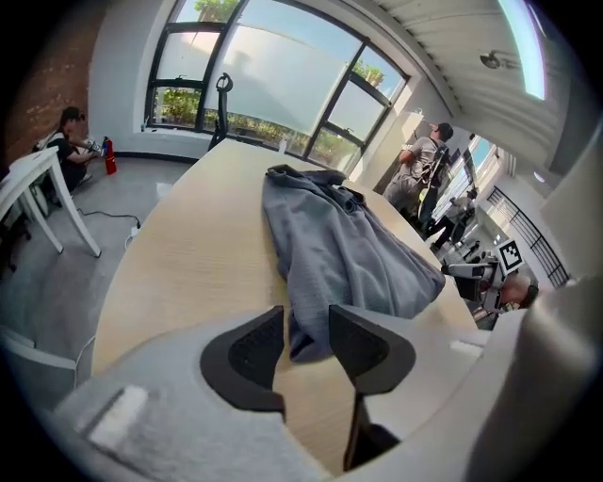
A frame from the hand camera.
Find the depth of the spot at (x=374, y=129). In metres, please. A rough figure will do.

1.9

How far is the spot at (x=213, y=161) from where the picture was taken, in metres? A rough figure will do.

0.3

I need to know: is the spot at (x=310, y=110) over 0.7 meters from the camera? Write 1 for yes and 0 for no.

1

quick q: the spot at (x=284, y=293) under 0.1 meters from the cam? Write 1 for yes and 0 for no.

0

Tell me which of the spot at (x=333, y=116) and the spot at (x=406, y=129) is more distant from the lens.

spot at (x=333, y=116)

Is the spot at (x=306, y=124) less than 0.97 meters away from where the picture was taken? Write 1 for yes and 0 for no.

0

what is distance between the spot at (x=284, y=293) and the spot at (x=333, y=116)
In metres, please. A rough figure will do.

2.5

